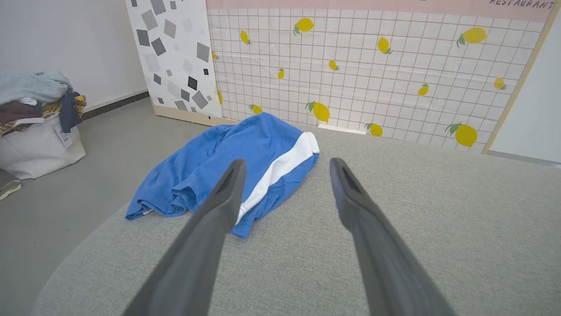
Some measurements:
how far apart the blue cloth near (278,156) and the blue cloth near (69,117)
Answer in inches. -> Roughly 45.2 inches.
